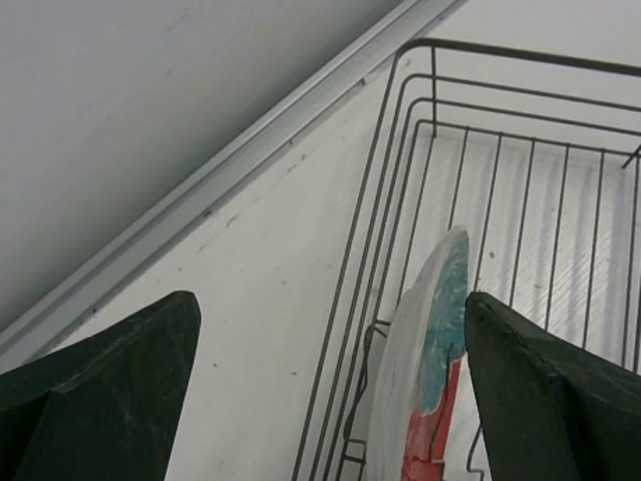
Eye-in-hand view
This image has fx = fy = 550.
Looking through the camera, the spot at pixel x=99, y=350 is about 10.2 cm away.
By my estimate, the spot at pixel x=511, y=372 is 10.3 cm from the camera.
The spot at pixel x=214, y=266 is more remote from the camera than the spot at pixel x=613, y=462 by 43.9 cm.
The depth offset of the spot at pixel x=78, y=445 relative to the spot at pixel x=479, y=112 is -42.5 cm.
